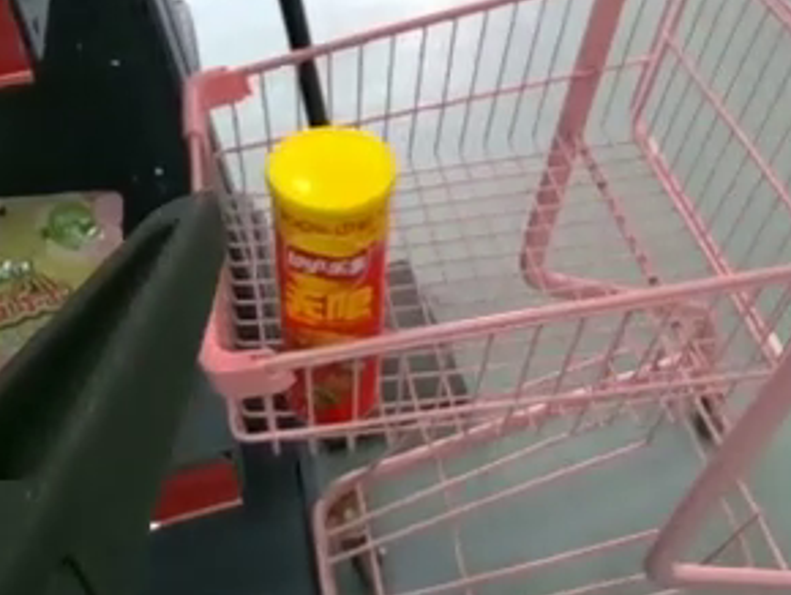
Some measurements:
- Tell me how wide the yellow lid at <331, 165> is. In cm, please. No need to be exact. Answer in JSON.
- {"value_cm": 7}
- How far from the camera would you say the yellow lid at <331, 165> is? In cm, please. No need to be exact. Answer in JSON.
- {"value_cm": 49}
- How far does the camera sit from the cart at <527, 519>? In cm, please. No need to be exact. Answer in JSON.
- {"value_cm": 120}
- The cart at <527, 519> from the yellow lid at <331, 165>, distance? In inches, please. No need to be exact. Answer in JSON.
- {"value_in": 32}
